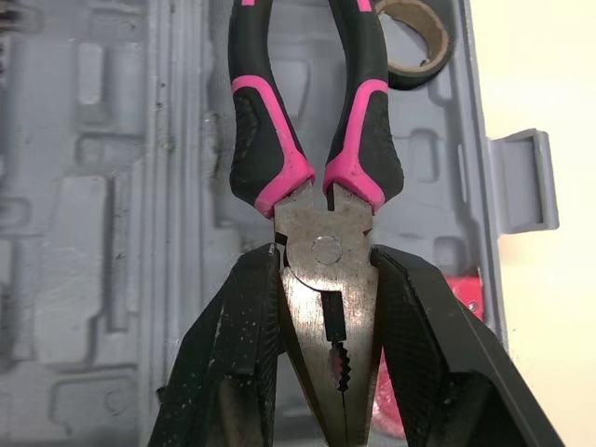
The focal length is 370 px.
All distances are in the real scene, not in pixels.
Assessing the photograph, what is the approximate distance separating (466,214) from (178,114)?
12.3cm

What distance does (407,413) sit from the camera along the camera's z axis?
0.075 metres

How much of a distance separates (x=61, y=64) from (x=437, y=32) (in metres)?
0.157

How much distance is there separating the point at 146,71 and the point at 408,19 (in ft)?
0.386

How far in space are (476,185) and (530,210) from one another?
0.075ft

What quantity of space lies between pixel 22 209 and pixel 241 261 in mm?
96

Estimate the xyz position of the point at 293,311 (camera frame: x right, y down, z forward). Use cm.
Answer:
(-0.1, 1.9, 8.2)

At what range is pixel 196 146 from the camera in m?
0.137

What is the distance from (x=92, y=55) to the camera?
0.454 ft

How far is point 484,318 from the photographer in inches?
5.71

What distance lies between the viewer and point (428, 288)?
0.233ft

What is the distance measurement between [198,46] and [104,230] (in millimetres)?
79

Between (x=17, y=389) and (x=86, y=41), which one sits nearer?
(x=17, y=389)

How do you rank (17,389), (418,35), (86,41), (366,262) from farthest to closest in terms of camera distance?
(418,35)
(86,41)
(17,389)
(366,262)

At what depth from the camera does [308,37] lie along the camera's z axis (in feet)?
0.524

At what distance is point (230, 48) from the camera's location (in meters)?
0.110

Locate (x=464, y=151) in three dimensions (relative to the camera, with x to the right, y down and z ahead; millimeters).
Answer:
(72, -32, 157)

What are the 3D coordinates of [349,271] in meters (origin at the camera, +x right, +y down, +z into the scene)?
(0.012, 0.011, 0.086)

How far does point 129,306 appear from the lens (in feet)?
0.407

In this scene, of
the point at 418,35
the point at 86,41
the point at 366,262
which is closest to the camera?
the point at 366,262

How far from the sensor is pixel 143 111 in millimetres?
136

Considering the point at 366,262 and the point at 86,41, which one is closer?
the point at 366,262
